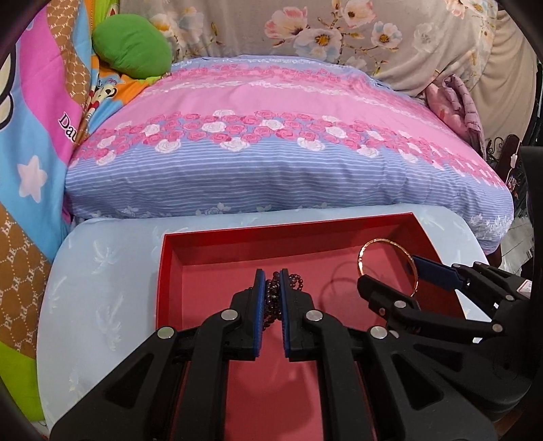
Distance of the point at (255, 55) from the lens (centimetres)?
70.4 cm
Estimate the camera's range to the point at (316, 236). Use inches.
7.2 in
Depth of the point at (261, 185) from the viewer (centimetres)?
25.3 cm
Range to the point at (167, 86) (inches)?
17.0 in
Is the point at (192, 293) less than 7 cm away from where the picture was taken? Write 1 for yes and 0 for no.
0
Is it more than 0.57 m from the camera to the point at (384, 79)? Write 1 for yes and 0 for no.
1
